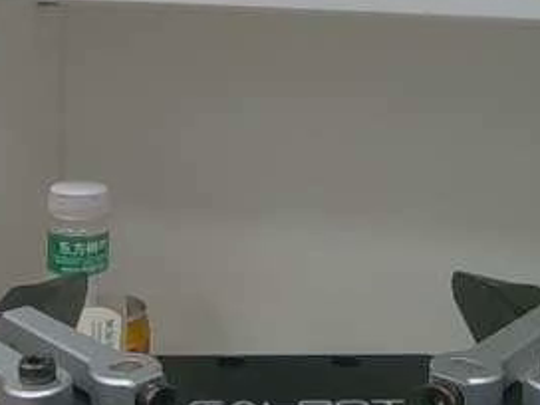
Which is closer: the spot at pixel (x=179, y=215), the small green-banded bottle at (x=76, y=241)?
the small green-banded bottle at (x=76, y=241)

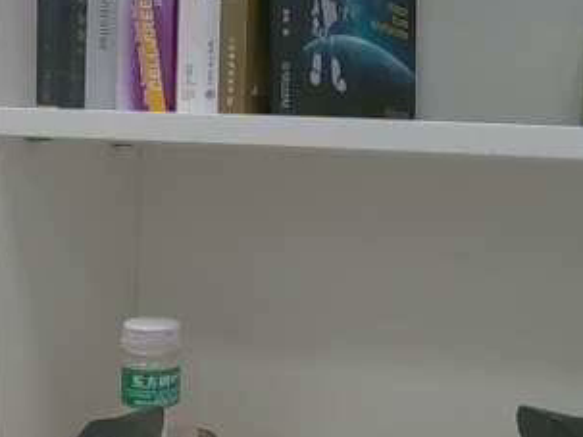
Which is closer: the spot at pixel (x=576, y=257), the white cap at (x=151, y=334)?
the white cap at (x=151, y=334)

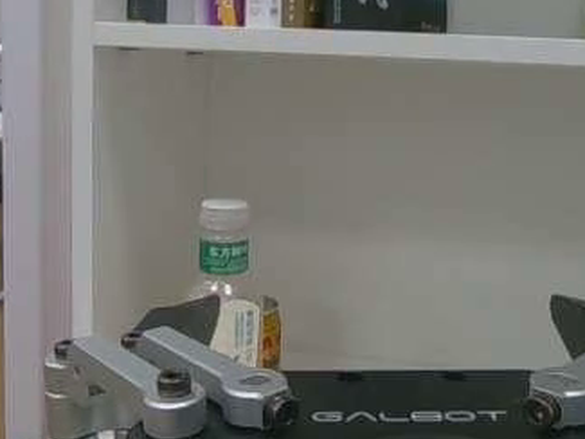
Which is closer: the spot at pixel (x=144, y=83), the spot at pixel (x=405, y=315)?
the spot at pixel (x=144, y=83)

